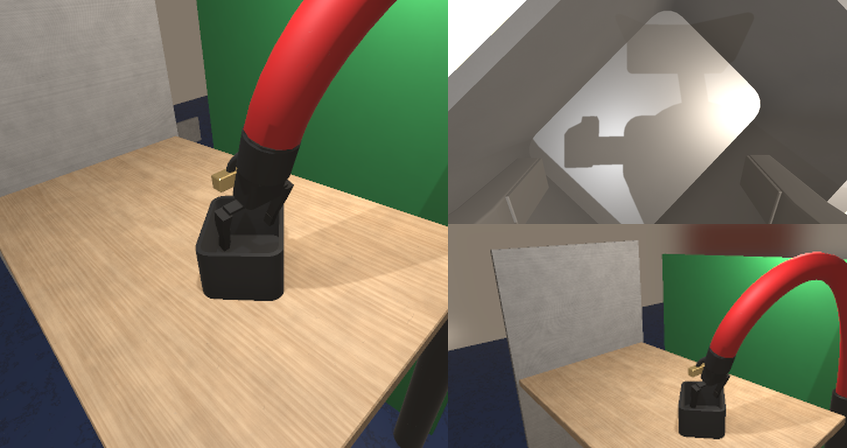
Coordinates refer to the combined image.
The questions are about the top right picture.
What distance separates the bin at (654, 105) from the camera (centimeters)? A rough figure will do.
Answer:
approximately 15 centimeters
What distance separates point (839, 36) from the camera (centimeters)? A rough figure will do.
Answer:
approximately 8 centimeters
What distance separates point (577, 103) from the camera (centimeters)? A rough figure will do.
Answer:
approximately 15 centimeters
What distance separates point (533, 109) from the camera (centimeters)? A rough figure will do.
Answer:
approximately 11 centimeters
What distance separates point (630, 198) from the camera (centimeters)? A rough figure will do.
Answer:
approximately 15 centimeters
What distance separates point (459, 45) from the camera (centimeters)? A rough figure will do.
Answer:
approximately 15 centimeters
